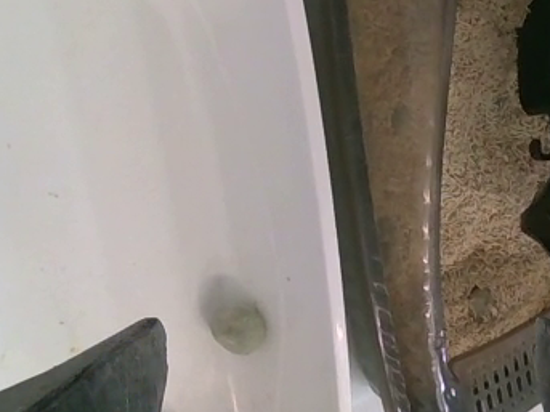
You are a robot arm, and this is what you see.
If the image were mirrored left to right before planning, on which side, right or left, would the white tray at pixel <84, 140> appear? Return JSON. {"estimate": "right"}
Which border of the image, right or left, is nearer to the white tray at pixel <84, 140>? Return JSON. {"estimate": "left"}
